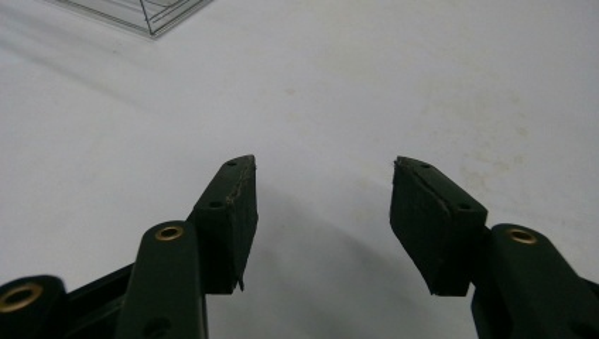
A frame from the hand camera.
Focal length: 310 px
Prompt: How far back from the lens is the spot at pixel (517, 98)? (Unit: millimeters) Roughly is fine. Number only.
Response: 186

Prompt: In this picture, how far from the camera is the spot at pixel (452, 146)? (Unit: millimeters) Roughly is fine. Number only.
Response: 159

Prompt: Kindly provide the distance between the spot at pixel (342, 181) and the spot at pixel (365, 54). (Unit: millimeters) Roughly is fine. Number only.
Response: 105

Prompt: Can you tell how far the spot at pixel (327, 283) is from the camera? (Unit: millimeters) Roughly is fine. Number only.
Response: 113

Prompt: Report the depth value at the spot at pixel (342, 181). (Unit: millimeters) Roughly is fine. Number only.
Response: 141

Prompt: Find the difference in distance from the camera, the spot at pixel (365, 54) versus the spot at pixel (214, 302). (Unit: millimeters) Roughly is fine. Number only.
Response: 96

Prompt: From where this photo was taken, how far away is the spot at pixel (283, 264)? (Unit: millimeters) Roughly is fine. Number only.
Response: 116

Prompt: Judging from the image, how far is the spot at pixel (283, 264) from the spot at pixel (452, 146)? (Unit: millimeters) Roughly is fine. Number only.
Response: 107

